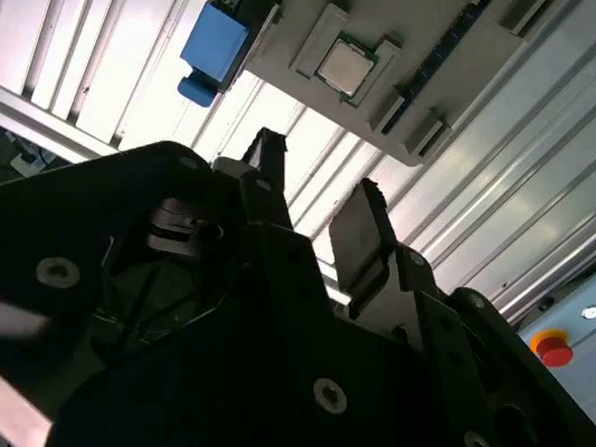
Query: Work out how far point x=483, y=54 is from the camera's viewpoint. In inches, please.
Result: Close to 12.8 in.
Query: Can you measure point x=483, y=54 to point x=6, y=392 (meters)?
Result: Looks like 0.353 m.
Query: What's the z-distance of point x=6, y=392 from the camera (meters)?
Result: 0.061 m, roughly.
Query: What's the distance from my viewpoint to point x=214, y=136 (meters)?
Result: Estimated at 0.377 m.
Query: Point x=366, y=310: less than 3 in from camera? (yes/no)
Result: No.
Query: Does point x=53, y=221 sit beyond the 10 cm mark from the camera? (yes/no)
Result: No.
